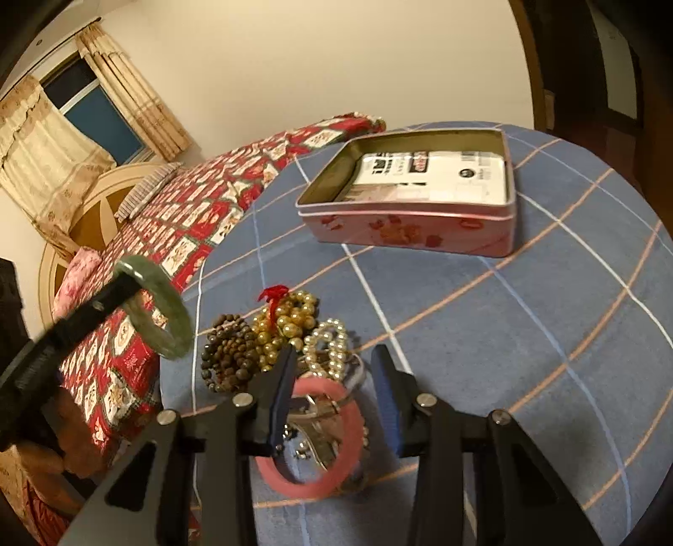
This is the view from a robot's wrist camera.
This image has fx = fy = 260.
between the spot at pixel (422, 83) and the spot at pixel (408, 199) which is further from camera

spot at pixel (422, 83)

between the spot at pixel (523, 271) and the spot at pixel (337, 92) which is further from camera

spot at pixel (337, 92)

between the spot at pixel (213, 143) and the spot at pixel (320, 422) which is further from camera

spot at pixel (213, 143)

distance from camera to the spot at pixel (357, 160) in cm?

32.1

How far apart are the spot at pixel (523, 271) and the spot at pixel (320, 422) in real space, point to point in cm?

17.4

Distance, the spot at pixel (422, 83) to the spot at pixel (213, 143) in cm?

187.8

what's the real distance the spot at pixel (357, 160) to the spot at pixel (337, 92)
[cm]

136.6

